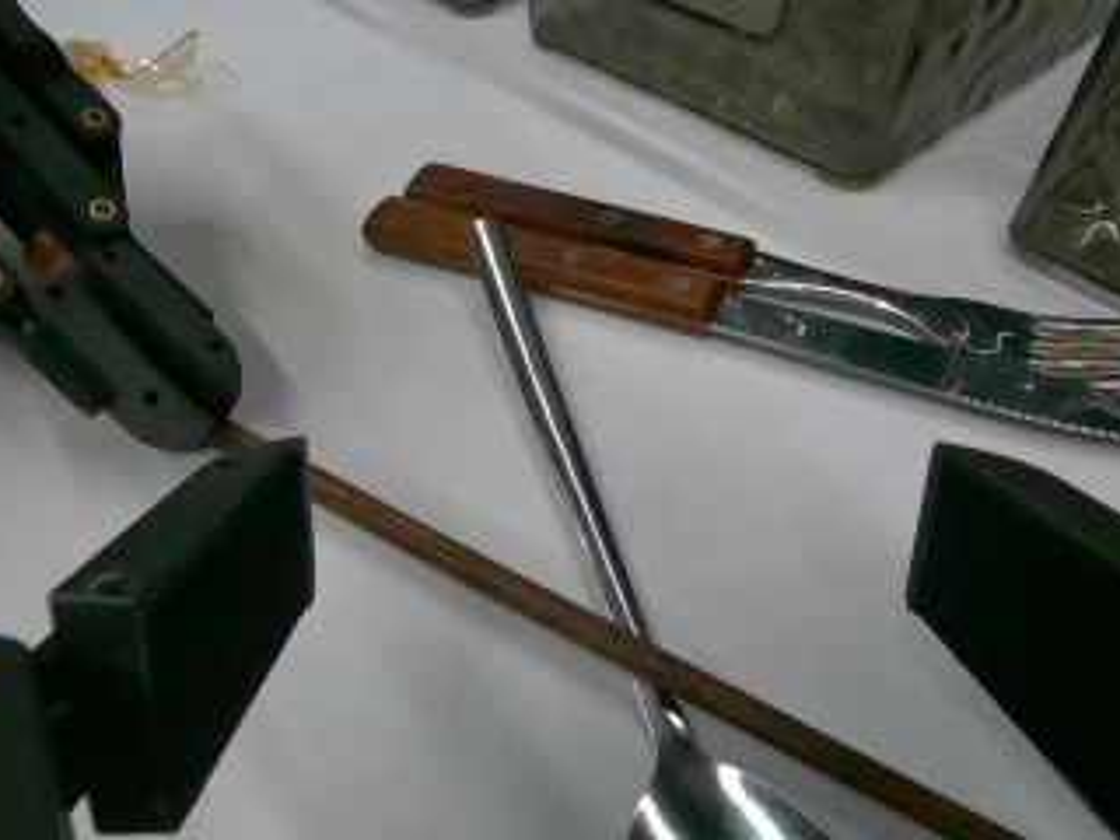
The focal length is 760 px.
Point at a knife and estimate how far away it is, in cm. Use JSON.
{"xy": [610, 257], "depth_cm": 18.7}
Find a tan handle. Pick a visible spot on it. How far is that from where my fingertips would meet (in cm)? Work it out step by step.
Where the fingertips would meet: pixel (594, 464), depth ≈ 11.2 cm
Tan handle: pixel (533, 208), depth ≈ 20.2 cm
Forward = object depth - fingertip depth = 20.2 - 11.2 = 9.0 cm
Right of the fingertips ≈ -0.9 cm
Down from the fingertips ≈ -6.3 cm
Total distance = √(forward² + right² + down²) = √(9.0² + (-0.9)² + (-6.3)²) = 11.0 cm
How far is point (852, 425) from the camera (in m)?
0.160
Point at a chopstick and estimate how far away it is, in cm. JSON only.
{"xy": [477, 568], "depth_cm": 14.5}
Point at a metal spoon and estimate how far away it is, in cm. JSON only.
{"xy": [708, 803], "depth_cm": 11.3}
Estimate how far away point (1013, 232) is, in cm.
18.9
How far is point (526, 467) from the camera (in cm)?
16.1
